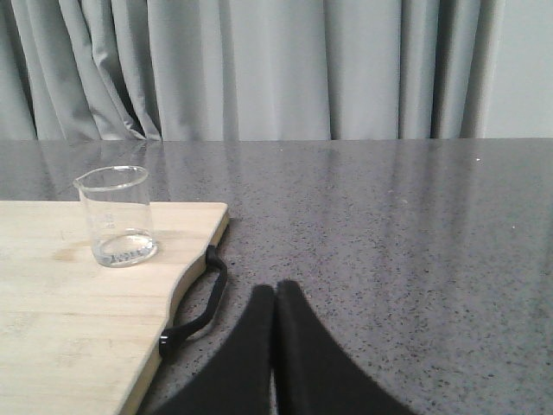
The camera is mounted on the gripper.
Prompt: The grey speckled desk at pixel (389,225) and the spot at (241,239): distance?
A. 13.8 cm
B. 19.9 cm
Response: A

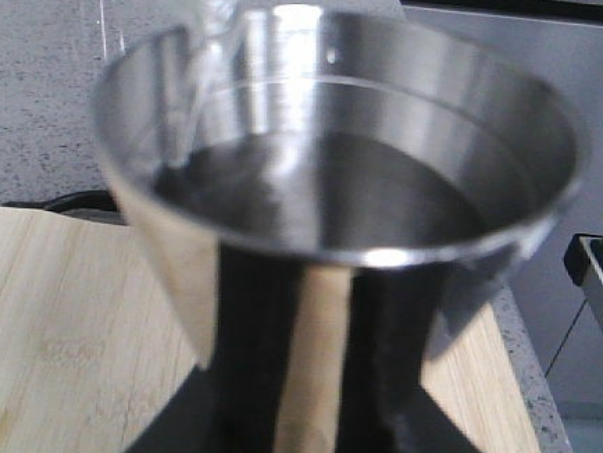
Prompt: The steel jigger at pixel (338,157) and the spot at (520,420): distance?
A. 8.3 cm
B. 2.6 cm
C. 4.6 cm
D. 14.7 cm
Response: D

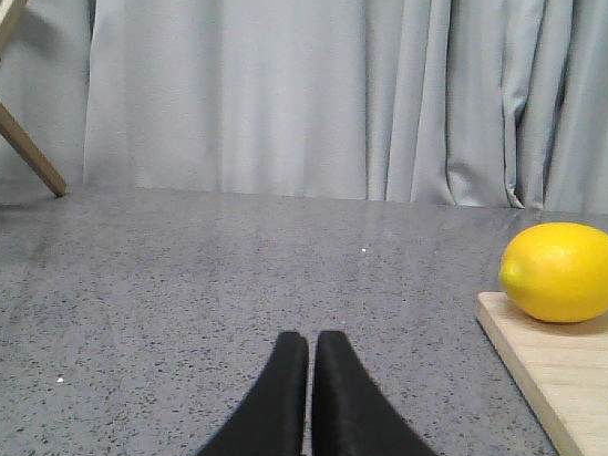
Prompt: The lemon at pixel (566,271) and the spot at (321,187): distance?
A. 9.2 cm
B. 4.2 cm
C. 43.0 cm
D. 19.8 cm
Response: C

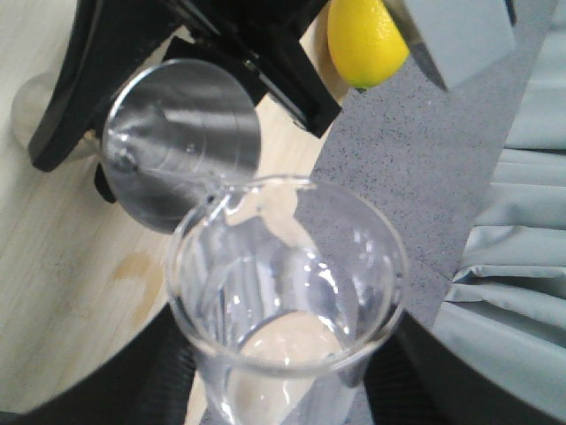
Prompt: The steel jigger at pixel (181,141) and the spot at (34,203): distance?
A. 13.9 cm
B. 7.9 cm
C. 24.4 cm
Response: A

